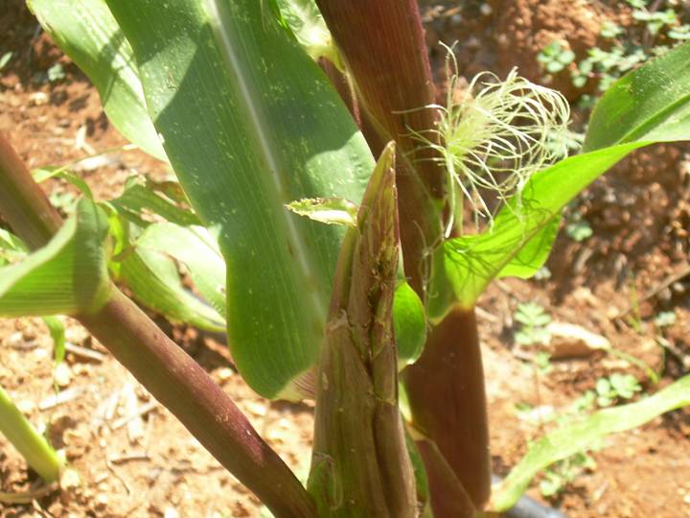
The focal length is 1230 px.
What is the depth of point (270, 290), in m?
0.543
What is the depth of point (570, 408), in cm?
85.5
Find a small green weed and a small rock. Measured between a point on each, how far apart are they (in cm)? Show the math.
Small green weed: at (532, 324), depth ≈ 88.4 cm
Small rock: at (574, 341), depth ≈ 88.4 cm
Offset across the image ≈ 3.3 cm
Depth offset = 88.4 − 88.4 = 0.0 cm
Straight-line distance = √(offset across the image² + depth offset²) = √(3.3² + 0.0²) = 3.3 cm
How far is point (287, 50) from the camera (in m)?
0.544
